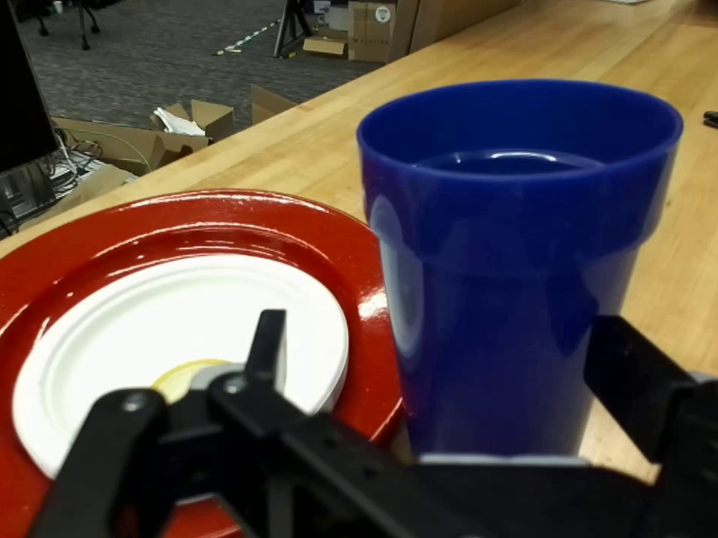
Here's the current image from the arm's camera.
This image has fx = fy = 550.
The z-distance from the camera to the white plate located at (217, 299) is 303 mm.
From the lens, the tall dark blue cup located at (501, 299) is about 141 mm away.
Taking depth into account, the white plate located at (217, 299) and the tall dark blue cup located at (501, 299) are 199 mm apart.
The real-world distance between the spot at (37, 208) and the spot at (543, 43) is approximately 1935 mm.
